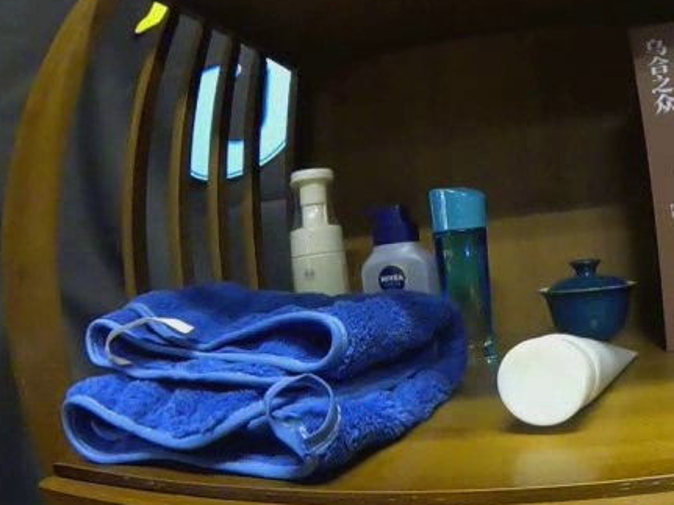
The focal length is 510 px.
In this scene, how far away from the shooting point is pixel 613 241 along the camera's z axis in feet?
1.388

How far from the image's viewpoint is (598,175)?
43.4cm

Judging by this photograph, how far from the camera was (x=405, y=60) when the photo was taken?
53.9 cm

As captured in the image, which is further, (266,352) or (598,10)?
(598,10)

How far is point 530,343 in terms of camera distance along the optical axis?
0.174m

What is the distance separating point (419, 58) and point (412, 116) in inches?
3.19

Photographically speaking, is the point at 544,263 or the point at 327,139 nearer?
the point at 544,263

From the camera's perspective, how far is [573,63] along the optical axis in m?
0.455

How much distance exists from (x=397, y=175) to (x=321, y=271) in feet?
0.590

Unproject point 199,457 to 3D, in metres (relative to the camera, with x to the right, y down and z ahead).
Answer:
(-0.064, 0.085, 0.189)

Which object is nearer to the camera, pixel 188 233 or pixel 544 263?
pixel 188 233

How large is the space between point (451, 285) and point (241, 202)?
8.59 inches

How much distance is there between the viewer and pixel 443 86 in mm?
516

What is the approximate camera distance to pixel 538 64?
0.471 meters

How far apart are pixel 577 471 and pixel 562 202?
0.375 meters

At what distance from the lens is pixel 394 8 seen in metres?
0.450

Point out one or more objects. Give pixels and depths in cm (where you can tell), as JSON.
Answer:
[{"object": "tall clear teal bottle", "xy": [462, 261]}, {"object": "white tube", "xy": [559, 377], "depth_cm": 16.6}, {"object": "dark blue lidded teacup", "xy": [588, 300], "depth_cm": 32.4}, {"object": "folded blue towel", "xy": [260, 379], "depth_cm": 19.3}, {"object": "small white-and-blue bottle", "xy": [394, 254], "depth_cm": 40.2}, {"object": "white pump bottle", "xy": [316, 235], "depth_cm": 41.1}]

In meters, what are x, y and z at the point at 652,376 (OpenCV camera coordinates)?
(0.158, 0.070, 0.215)
